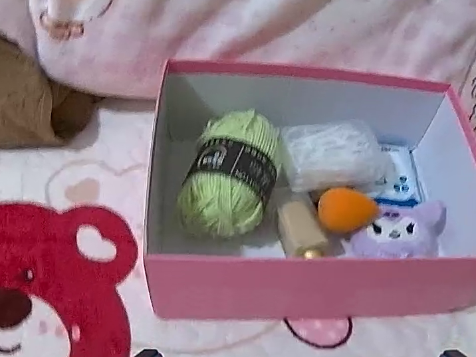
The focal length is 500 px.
### Pretend the robot grabs the pink box at [197, 279] and brings it to the orange sponge egg. Does the gripper carry it left or right in the frame?
right

### Which way along the image's horizontal axis does the pink box at [197, 279] need to go to meet the purple plush? Reply with left or right.
right

### Up or down in the image: which way must the orange sponge egg move to reach the pink box at [197, 279]?
down

### Check this for me: is the orange sponge egg narrower than 0.03 meters? (Y/N)
N

